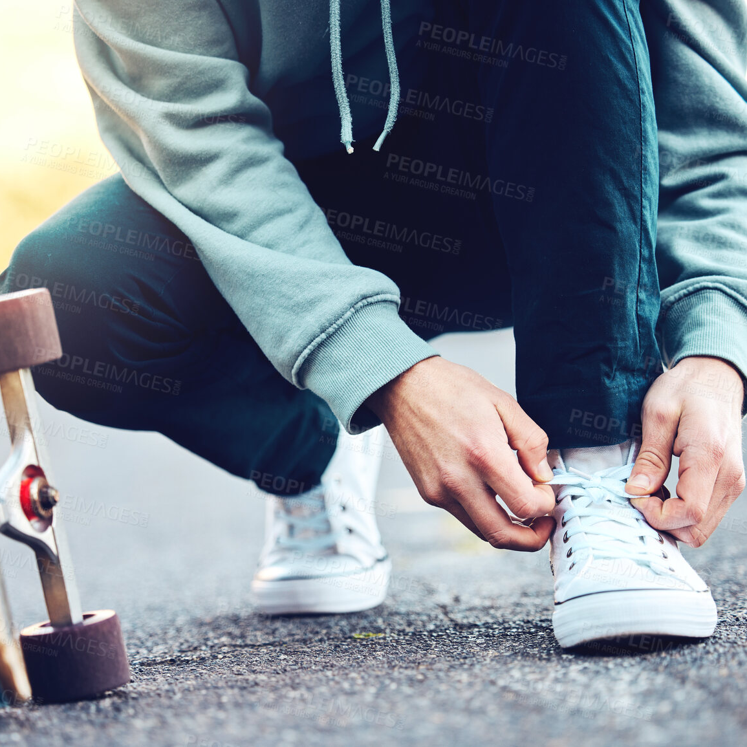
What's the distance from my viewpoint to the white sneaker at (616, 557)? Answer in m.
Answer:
0.693
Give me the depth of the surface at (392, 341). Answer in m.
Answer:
0.704
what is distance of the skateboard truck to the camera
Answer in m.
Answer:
0.643
